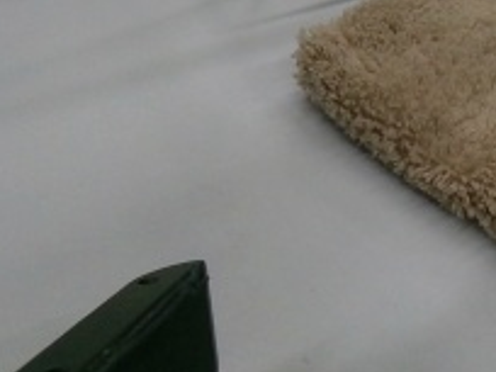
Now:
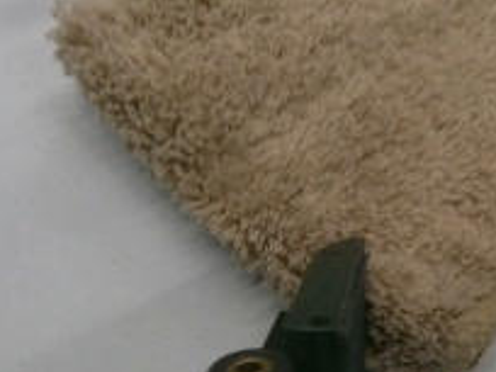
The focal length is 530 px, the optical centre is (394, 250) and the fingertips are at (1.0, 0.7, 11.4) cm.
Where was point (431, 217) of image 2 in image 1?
out of view
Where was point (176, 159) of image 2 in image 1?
[404, 136]
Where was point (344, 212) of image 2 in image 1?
out of view
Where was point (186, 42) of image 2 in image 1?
[388, 56]
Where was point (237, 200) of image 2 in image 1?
[454, 163]
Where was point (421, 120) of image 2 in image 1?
out of view
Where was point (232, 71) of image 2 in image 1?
[428, 74]
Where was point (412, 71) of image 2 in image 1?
out of view
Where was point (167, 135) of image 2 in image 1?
[394, 120]
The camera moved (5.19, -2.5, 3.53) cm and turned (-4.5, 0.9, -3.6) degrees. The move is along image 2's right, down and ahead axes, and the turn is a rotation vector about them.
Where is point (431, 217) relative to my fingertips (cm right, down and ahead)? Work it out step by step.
In image 1: out of view, so can't triangulate
Estimated depth ≈ 11.2 cm
Right of the camera = (x - centre x) × depth / focal length = (431 - 394) × 11.2 / 530 = 0.8 cm
Down from the camera = (y - centre y) × depth / focal length = (217 - 250) × 11.2 / 530 = -0.7 cm
Offset = (right, down, depth) - fingertips = (0.8, -0.7, 11.2) - (1.0, 0.7, 11.4) = (-0.2, -1.4, -0.2) cm
Is that point where the fingertips would close? maybe
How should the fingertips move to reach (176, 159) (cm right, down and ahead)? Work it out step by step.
In image 1: (404, 136)
Lens distortion: small
Corrected for the turn = (404, 136) rotated by (4.5, -0.9, 3.6) degrees = (404, 92)
Disparity in x = 404 - 176 = 228 px
Pixels from centre = 404 - 394 = 10 px
Depth = (focal length × move right - pixels from centre × move ahead) / disparity = (530 × 5.19 - 10 × 3.53) / 228 = (2750.7 - 35.3) / 228 = 2715.4 / 228 = 11.9 cm
Right of the camera = (x - centre x) × depth / focal length = (176 - 394) × 11.9 / 530 = -4.9 cm
Down from the camera = (y - centre y) × depth / focal length = (159 - 250) × 11.9 / 530 = -2.0 cm
Offset = (right, down, depth) - fingertips = (-4.9, -2.0, 11.9) - (1.0, 0.7, 11.4) = (-5.9, -2.7, 0.5) cm
Is that point where the fingertips would close? no
